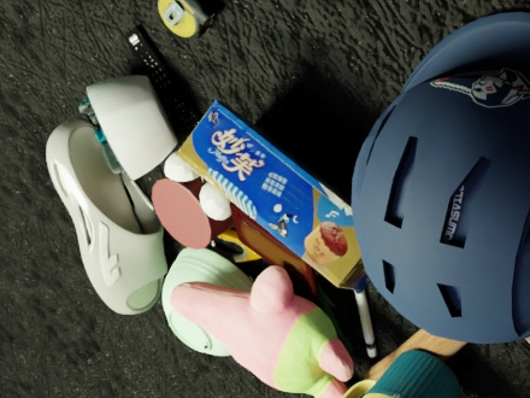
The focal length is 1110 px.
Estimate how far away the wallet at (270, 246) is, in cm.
119.6
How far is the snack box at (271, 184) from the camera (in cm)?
108.3
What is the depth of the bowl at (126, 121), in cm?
121.6
